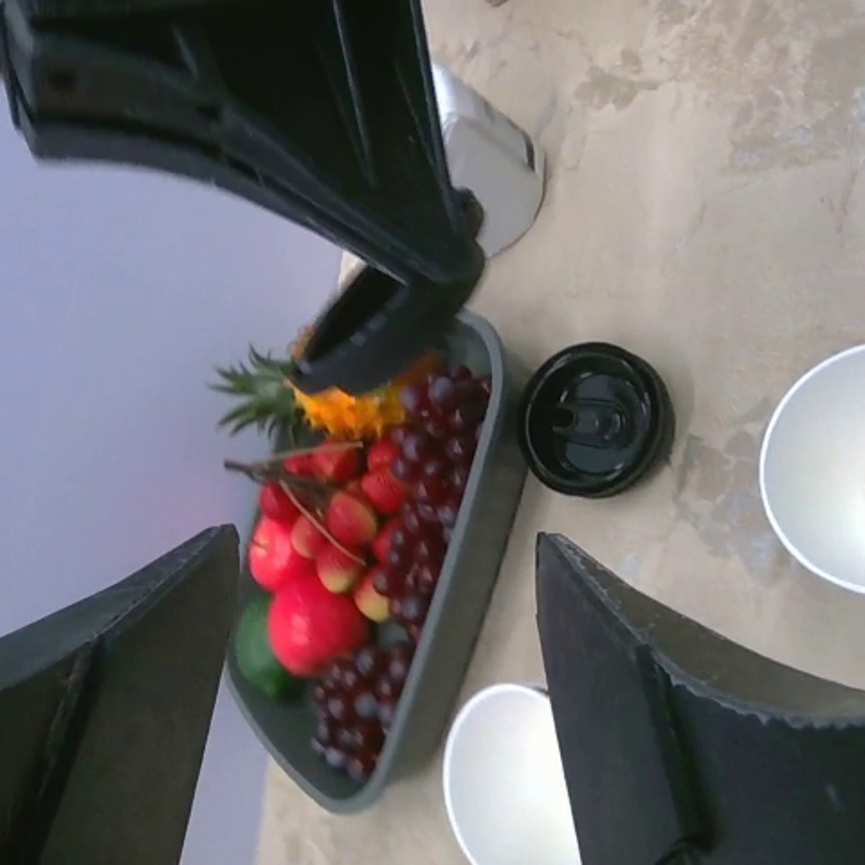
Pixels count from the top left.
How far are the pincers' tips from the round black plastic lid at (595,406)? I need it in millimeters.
292 mm, roughly.

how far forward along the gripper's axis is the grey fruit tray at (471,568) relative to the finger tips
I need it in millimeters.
That'd be 153 mm.

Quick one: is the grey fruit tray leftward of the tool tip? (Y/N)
N

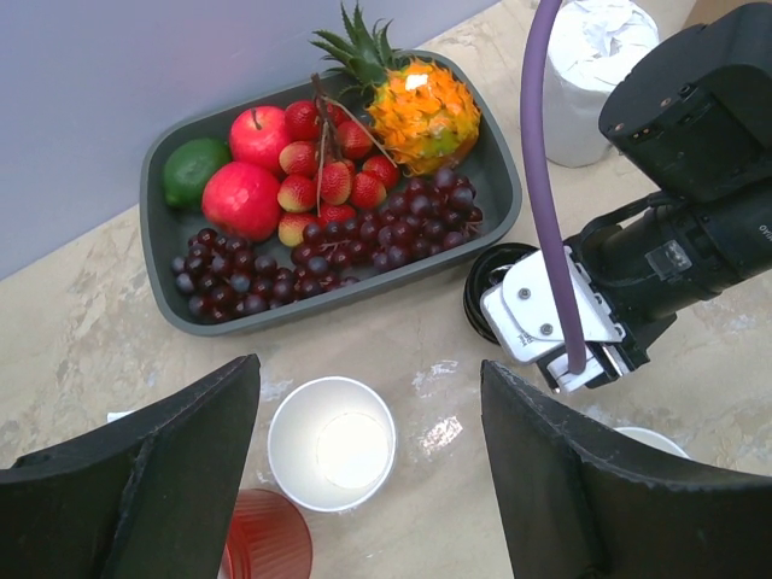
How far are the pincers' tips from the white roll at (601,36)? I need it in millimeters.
421 mm, roughly.

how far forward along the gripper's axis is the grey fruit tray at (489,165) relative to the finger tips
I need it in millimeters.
That'd be 331 mm.

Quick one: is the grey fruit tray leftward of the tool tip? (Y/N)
N

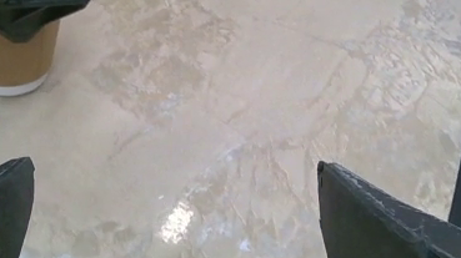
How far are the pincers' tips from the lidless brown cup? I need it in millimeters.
243 mm, roughly.

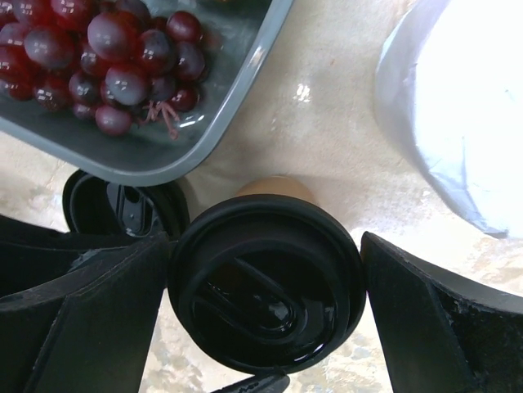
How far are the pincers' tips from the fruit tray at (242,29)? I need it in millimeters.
135 mm, roughly.

